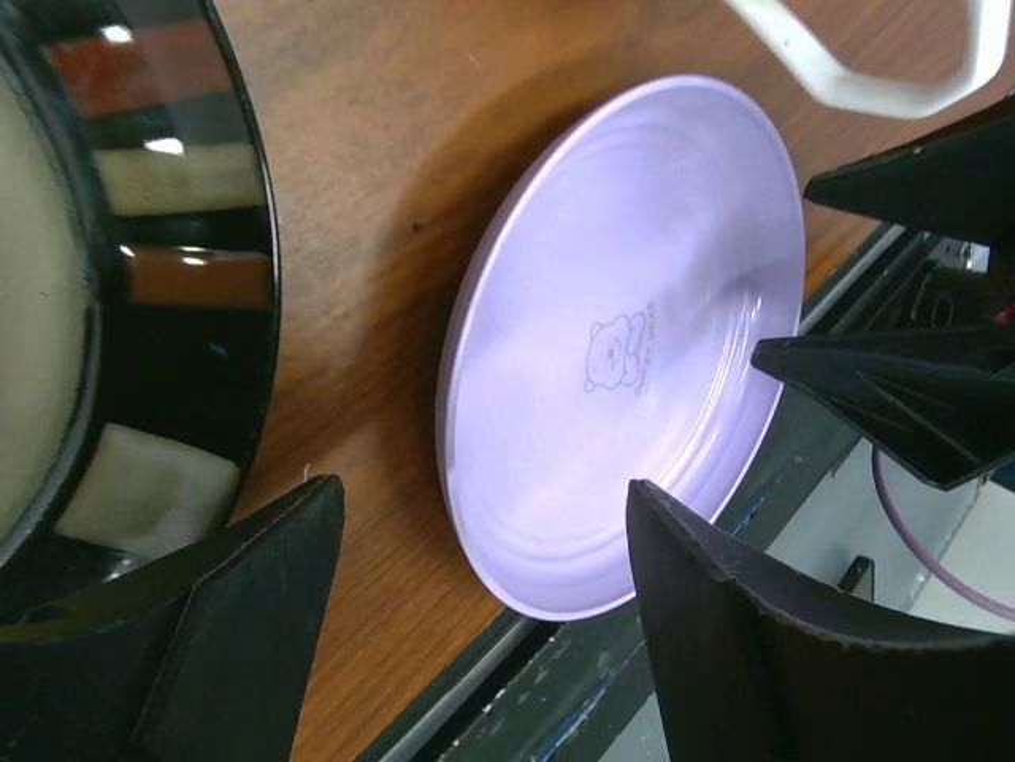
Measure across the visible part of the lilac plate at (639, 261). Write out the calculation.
Physical size ≈ 18.6 cm
Edge pixels: (547, 618), (689, 76)
Size in the image = sqrt((689 - 547)^2 + (618 - 76)^2) = 560 px
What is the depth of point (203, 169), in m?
0.12
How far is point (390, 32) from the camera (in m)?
0.15
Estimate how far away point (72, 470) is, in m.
0.12
